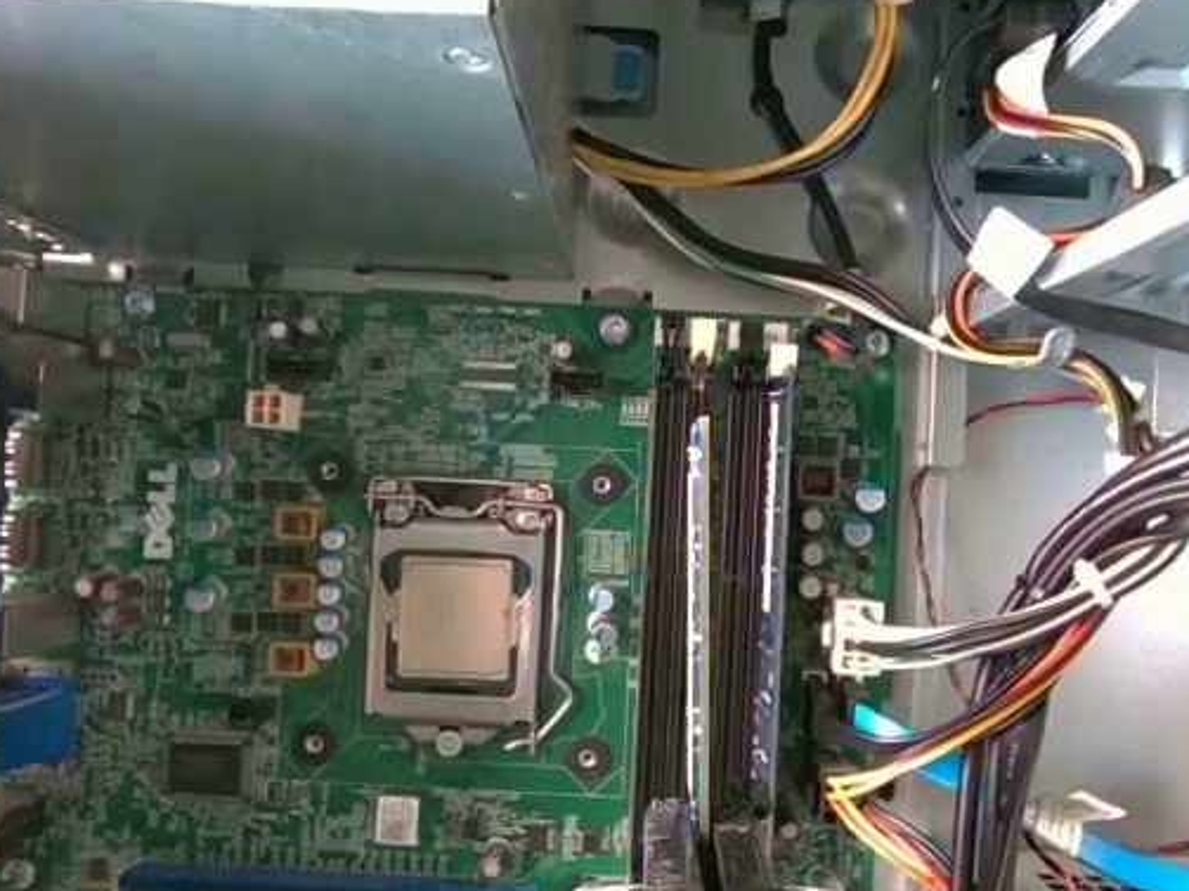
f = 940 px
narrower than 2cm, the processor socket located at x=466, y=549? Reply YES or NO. NO
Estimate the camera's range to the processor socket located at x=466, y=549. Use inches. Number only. 10.0
